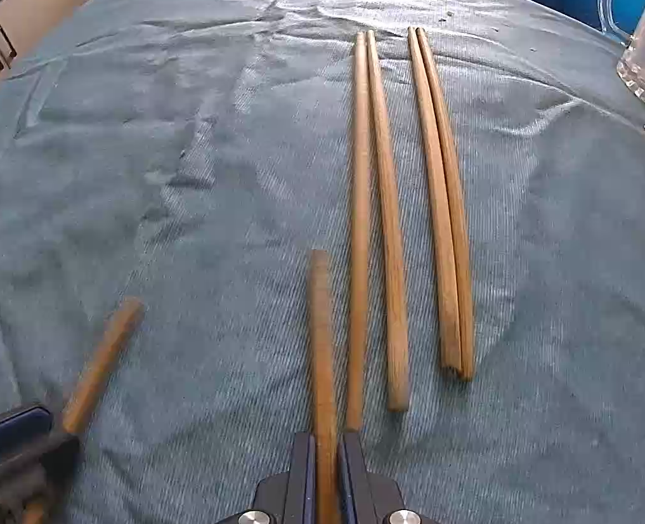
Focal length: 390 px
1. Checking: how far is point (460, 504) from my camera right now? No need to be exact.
approx. 11 cm
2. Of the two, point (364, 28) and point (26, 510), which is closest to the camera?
point (26, 510)
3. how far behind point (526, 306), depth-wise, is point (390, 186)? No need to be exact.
approx. 2 cm
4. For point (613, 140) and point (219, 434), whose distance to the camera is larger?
point (613, 140)
